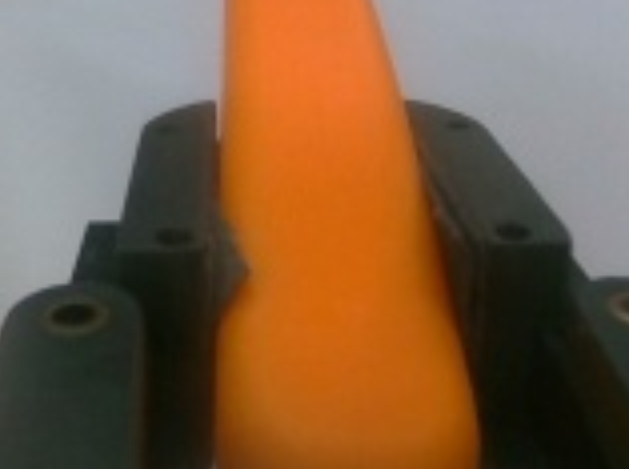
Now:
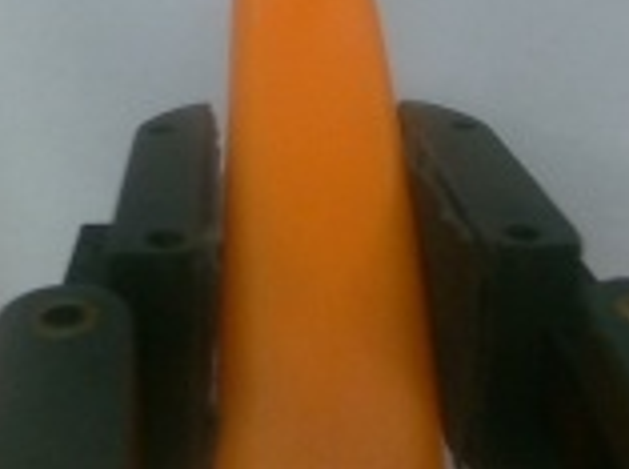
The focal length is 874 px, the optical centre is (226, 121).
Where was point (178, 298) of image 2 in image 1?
on the gripper
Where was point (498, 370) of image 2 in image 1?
on the gripper
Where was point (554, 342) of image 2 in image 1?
on the gripper
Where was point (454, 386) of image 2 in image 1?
on the gripper
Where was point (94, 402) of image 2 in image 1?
on the gripper
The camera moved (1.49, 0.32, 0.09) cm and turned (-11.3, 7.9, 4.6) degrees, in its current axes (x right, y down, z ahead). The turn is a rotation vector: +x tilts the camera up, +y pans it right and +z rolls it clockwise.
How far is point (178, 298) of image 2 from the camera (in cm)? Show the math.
Same point in image 1: it moves with the camera, so can't triangulate
Estimated depth ~ 7.6 cm
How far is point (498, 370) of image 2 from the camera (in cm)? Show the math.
Same point in image 1: it moves with the camera, so can't triangulate
Estimated depth ~ 7.5 cm
